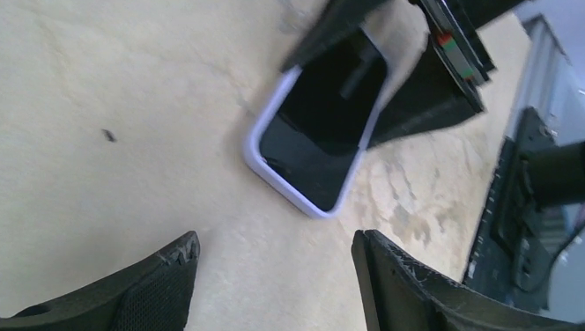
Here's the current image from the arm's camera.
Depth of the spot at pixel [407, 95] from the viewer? The depth of the spot at pixel [407, 95] is 26.3 centimetres.
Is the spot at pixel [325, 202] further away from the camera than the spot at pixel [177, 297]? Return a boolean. true
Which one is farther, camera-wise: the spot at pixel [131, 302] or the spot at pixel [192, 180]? Between the spot at pixel [131, 302] and the spot at pixel [192, 180], the object deeper in the scene is the spot at pixel [192, 180].
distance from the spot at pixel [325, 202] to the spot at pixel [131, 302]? The spot at pixel [131, 302] lies at a distance from the spot at pixel [325, 202] of about 16.0 centimetres.
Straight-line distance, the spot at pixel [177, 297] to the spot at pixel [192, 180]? A string stretched from the spot at pixel [177, 297] to the spot at pixel [192, 180] would measure 9.2 centimetres.
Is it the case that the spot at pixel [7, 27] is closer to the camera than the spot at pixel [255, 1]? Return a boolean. true
